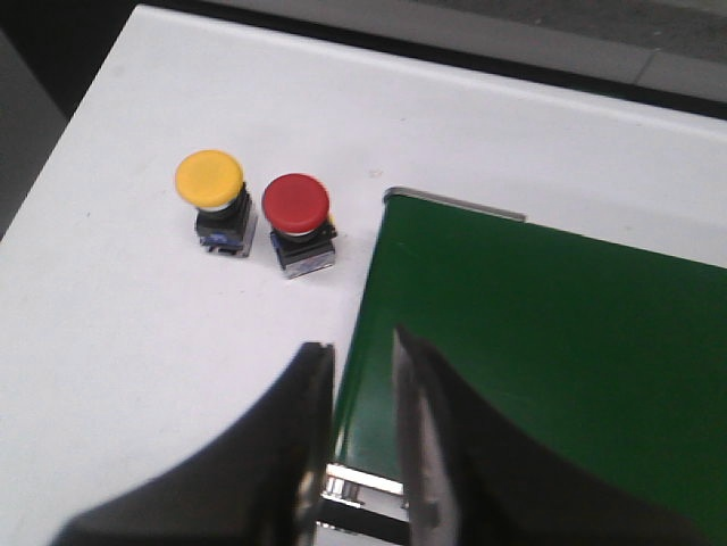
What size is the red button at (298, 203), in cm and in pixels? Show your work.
Real span ≈ 3.7 cm
Edges: (262, 203), (328, 203)
Span in the image = 328 − 262 = 66 px
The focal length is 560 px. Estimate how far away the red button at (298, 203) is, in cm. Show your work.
Distance from the camera = focal length × real span / span in the image = 560 × 3.7 / 66 = 31.4 cm
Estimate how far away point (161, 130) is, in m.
0.42
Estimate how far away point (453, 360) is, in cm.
28.2
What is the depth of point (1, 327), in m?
0.35
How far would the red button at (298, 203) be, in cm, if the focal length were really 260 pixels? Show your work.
Distance from the camera = focal length × real span / span in the image = 260 × 3.7 / 66 = 14.6 cm
